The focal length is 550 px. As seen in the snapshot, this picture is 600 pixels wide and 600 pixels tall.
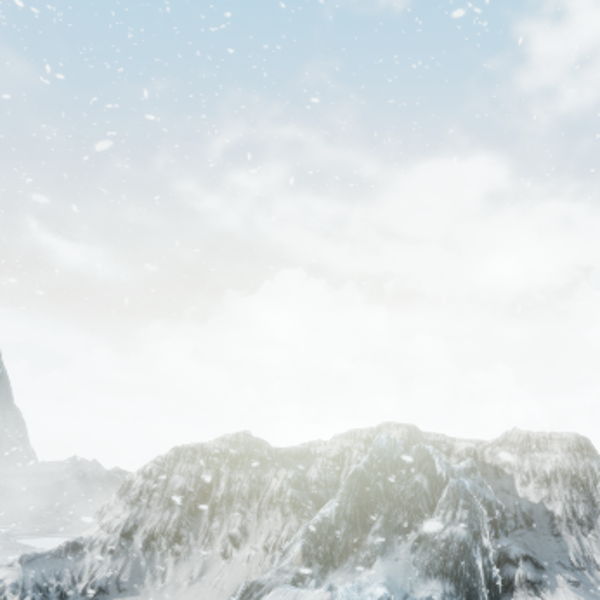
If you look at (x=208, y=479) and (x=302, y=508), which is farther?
(x=208, y=479)

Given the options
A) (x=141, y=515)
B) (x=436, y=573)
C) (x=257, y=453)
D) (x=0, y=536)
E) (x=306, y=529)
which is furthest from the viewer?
(x=0, y=536)

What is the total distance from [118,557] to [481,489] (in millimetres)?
11559

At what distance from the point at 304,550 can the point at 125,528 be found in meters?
6.52

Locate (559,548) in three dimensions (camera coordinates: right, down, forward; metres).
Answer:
(7.73, 7.49, 15.10)

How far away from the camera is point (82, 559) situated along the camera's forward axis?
56.8 ft

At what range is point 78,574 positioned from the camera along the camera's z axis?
1658cm

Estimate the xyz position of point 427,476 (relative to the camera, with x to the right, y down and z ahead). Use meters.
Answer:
(4.27, 5.91, 17.43)

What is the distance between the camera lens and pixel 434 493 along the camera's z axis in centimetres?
1684

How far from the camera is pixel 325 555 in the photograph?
49.0ft

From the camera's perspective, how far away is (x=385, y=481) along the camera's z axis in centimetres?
1745

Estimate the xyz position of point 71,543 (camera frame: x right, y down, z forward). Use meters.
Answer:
(-6.87, 7.69, 17.68)

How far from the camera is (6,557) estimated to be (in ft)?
77.3

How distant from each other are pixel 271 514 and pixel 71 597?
6167 mm

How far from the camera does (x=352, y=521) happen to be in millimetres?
15910

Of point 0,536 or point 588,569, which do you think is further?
point 0,536

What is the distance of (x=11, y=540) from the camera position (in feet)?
93.8

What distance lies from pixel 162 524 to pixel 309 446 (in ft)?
21.6

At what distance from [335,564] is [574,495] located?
8.11 meters

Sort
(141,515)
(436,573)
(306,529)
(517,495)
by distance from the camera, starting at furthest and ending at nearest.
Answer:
(141,515), (517,495), (306,529), (436,573)

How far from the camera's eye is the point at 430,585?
13300 mm

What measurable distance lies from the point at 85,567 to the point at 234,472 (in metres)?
5.48
